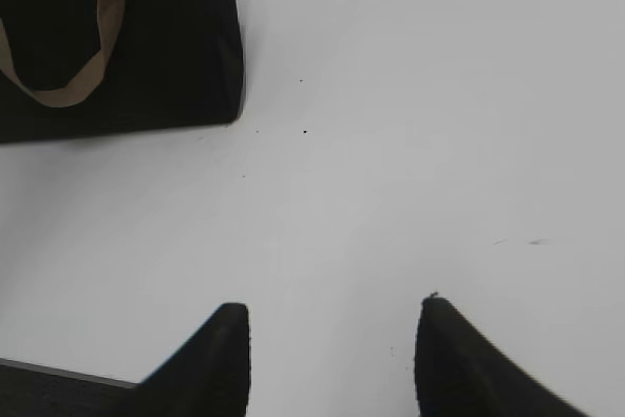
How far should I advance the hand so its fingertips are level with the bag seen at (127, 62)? The bag seen at (127, 62) is 31.8 cm ahead.
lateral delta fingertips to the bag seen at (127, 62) Roughly 15.1 cm to the left for the bag seen at (127, 62).
